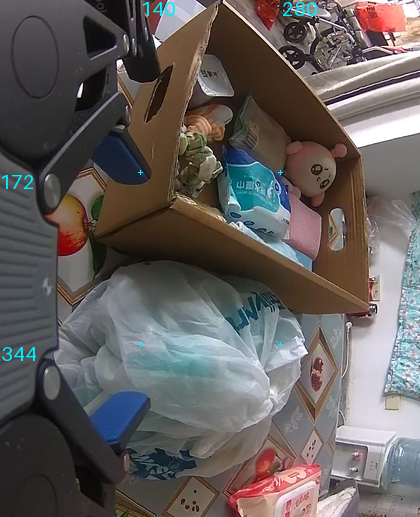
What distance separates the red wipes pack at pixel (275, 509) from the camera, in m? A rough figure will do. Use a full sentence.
In this image, the depth of the red wipes pack at pixel (275, 509) is roughly 0.34 metres.
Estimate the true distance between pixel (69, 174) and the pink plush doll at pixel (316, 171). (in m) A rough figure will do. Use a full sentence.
In the real scene, pixel (69, 174) and the pink plush doll at pixel (316, 171) are separated by 0.50 metres, point to point.
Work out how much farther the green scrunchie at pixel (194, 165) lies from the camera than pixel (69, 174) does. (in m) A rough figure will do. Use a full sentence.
Subtracting the depth of pixel (69, 174) from that of the green scrunchie at pixel (194, 165) gives 0.26 metres.
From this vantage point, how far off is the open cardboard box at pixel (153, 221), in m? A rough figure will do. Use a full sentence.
From the lens, the open cardboard box at pixel (153, 221) is about 0.23 metres away.
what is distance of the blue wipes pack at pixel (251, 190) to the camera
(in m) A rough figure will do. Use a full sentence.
From the lens, the blue wipes pack at pixel (251, 190) is about 0.39 metres away.
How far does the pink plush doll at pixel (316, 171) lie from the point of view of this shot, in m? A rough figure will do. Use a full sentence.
Along the camera's viewing axis, the pink plush doll at pixel (316, 171) is 0.50 metres out.
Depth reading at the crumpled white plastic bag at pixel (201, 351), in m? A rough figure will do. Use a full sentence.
The photo places the crumpled white plastic bag at pixel (201, 351) at a depth of 0.22 metres.
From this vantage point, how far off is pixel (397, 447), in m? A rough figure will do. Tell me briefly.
The range from the camera to pixel (397, 447) is 1.27 metres.
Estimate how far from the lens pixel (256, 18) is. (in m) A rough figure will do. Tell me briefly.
The range from the camera to pixel (256, 18) is 1.61 metres.
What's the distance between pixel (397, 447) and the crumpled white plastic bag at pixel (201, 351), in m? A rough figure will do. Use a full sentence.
The straight-line distance between pixel (397, 447) and the crumpled white plastic bag at pixel (201, 351) is 1.68 metres.
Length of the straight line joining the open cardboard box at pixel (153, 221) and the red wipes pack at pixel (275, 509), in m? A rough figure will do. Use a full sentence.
The Euclidean distance from the open cardboard box at pixel (153, 221) to the red wipes pack at pixel (275, 509) measures 0.40 metres.
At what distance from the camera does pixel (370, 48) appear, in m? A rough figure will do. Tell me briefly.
Pixel (370, 48) appears at a camera distance of 1.43 metres.
